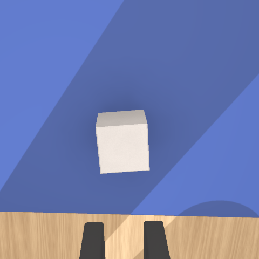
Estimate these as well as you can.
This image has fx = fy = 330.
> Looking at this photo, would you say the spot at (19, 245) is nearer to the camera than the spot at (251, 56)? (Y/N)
N
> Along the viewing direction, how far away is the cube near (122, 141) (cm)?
20 centimeters
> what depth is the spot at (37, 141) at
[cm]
24 centimeters
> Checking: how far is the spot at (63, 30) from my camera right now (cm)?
21 centimeters
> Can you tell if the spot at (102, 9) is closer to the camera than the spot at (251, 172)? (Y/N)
Y
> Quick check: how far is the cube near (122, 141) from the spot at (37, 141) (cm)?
7 centimeters
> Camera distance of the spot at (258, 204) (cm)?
26 centimeters
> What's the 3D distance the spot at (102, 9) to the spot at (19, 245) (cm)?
19 centimeters
